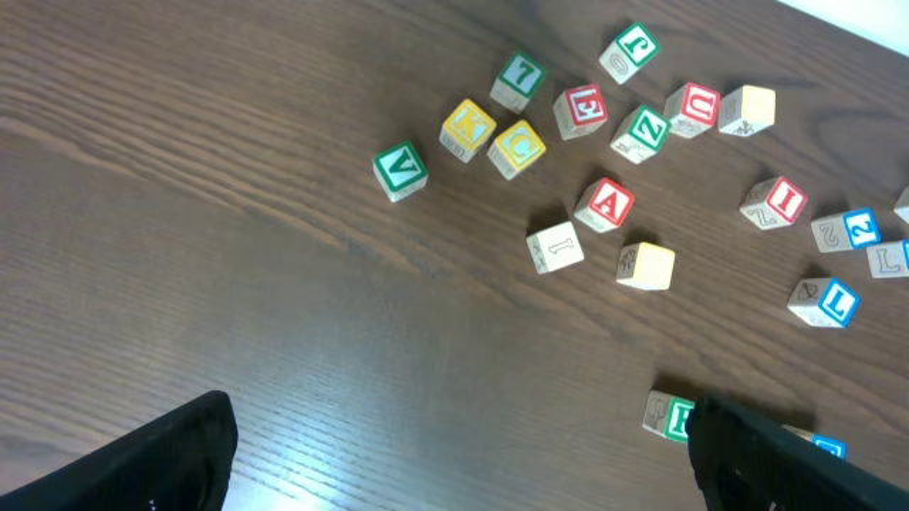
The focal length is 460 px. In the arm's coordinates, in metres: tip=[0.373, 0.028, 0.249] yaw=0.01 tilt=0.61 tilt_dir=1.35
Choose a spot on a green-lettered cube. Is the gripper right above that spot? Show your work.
Green-lettered cube: pixel (399, 168)
Going straight down, the gripper lands at: (401, 345)
Offset right in the picture ~ -0.006 m
Offset up in the picture ~ 0.126 m
Picture right, in the arm's axes = (cos(yaw), sin(yaw)) = (cos(0.01), sin(0.01)) = (1.000, 0.010)
Picture up, in the arm's axes = (-sin(yaw), cos(yaw)) = (-0.010, 1.000)
Move = offset right * picture right + offset up * picture up = -0.006 * (1.000, 0.010) + 0.126 * (-0.010, 1.000) = (-0.007, 0.126) m
New position = tip + move = (0.373, 0.028) + (-0.007, 0.126) = (0.366, 0.154) m
Distance to move = sqrt((-0.007)**2 + 0.126**2) = 0.126 m
Lined up (within 0.02 m)? 0.126 >= 0.02, so no
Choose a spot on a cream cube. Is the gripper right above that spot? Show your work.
Cream cube: pixel (749, 105)
Going straight down, the gripper lands at: (401, 345)
Offset right in the picture ~ 0.278 m
Offset up in the picture ~ 0.195 m
Picture right, in the arm's axes = (cos(yaw), sin(yaw)) = (cos(0.01), sin(0.01)) = (1.000, 0.010)
Picture up, in the arm's axes = (-sin(yaw), cos(yaw)) = (-0.010, 1.000)
Move = offset right * picture right + offset up * picture up = 0.278 * (1.000, 0.010) + 0.195 * (-0.010, 1.000) = (0.276, 0.198) m
New position = tip + move = (0.373, 0.028) + (0.276, 0.198) = (0.649, 0.226) m
Distance to move = sqrt(0.276**2 + 0.198**2) = 0.340 m
Lined up (within 0.02 m)? 0.340 >= 0.02, so no
